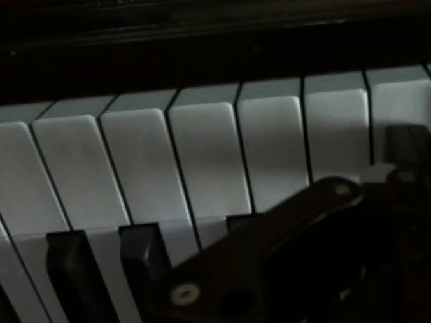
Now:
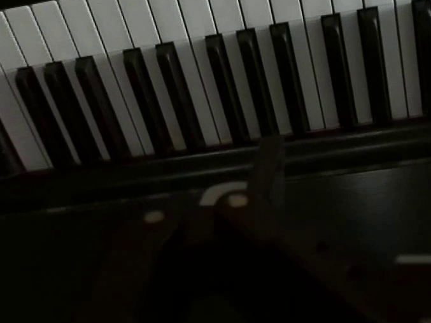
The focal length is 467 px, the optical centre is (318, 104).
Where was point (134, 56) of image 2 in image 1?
[70, 246]
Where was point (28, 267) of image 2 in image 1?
out of view
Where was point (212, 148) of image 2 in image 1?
out of view
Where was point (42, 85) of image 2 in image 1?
out of view
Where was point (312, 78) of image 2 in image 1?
hidden
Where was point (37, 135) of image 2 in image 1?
out of view
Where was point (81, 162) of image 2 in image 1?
out of view
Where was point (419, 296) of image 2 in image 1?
on the gripper
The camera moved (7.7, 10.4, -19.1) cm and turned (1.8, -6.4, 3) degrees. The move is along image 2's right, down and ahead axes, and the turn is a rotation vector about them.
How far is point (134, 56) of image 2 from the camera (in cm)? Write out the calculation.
Same point in image 1: (70, 246)
Lens distortion: small
Corrected for the turn = (70, 246) rotated by (-1.8, 6.4, -3) degrees = (139, 266)
Shift in y = 266 - 56 = 210 px
Pixels from centre = 266 - 104 = 162 px
Depth = (focal length * move down - pixels from centre * move ahead) / shift = (467 * 10.4 - 162 * (-19.1)) / 210 = (4856.8 - (-3094.2)) / 210 = 7951 / 210 = 37.9 cm
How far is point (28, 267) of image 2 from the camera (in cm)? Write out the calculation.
Same point in image 1: out of view, so can't triangulate
Depth by eye ~ 37.5 cm
